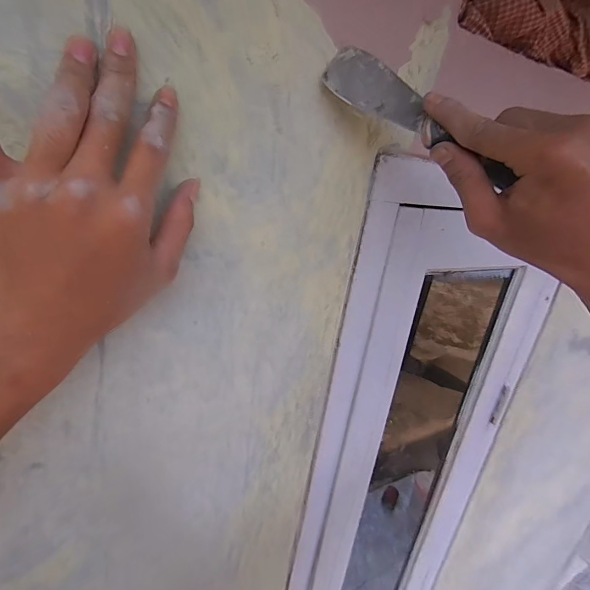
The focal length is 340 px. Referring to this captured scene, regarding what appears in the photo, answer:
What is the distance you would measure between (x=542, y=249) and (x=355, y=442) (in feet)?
1.11

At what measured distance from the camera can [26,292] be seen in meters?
0.16

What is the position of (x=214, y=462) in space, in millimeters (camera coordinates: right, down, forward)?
(-84, 170, 353)

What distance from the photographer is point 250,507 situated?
1.349 ft

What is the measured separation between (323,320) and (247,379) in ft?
0.31

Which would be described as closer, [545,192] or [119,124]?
[119,124]

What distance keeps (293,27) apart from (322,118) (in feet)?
0.20

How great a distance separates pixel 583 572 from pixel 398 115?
276.1 centimetres

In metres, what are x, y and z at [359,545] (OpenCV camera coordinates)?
(0.349, 1.375, 1.964)

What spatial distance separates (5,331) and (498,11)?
0.46m

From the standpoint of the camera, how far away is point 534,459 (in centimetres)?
80.6

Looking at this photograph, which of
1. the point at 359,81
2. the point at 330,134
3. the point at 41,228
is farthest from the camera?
the point at 330,134

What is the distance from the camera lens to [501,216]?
222 millimetres

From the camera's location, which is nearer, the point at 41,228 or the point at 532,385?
the point at 41,228

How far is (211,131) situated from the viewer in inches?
8.85

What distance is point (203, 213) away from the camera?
0.802 feet

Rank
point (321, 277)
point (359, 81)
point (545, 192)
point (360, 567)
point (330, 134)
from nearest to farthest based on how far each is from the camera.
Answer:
point (545, 192), point (359, 81), point (330, 134), point (321, 277), point (360, 567)

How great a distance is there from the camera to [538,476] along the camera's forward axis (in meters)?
0.84

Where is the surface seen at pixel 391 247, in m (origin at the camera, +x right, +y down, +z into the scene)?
(0.099, -0.052, 0.354)

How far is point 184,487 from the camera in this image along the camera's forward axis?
34.6cm

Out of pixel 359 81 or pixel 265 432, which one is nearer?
pixel 359 81

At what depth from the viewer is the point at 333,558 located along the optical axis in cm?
55.0

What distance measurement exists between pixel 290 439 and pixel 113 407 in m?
0.20
